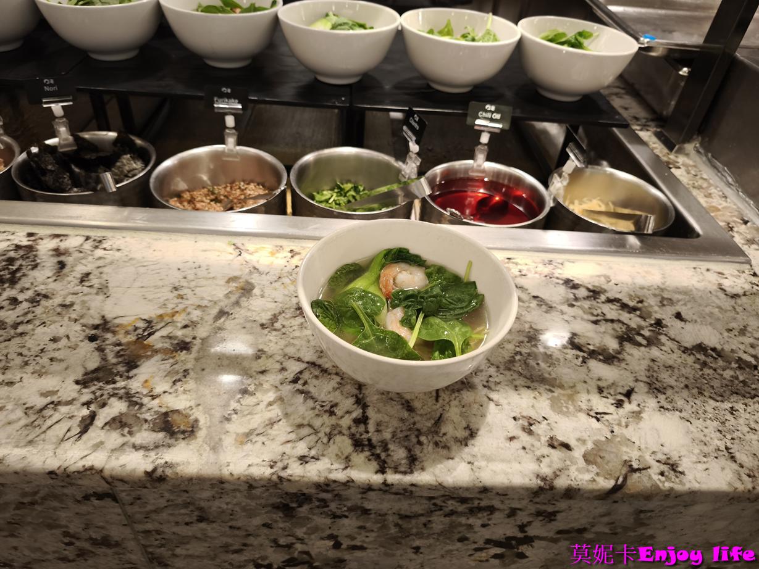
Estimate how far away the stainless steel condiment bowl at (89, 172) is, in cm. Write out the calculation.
Opposite edges: (13, 164), (151, 172)
Real span ≈ 17.6 cm
Span in the image = √((151 - 13)² + (172 - 164)²) = 138 px
Focal length ≈ 500 px
Depth = focal length · real span / span in the image = 500 · 17.6 / 138 = 63.8 cm
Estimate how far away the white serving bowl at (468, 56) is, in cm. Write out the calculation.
Opposite edges: (403, 37), (520, 37)
Real span ≈ 16.4 cm
Span in the image = 520 - 403 = 117 px
Depth = focal length · real span / span in the image = 500 · 16.4 / 117 = 70.1 cm
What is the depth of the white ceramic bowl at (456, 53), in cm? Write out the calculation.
Opposite edges: (402, 34), (520, 34)
Real span ≈ 16.6 cm
Span in the image = 520 - 402 = 118 px
Depth = focal length · real span / span in the image = 500 · 16.6 / 118 = 70.3 cm
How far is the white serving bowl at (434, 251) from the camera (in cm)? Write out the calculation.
Opposite edges: (299, 304), (518, 304)
Real span ≈ 17.4 cm
Span in the image = 518 - 299 = 219 px
Depth = focal length · real span / span in the image = 500 · 17.4 / 219 = 39.7 cm
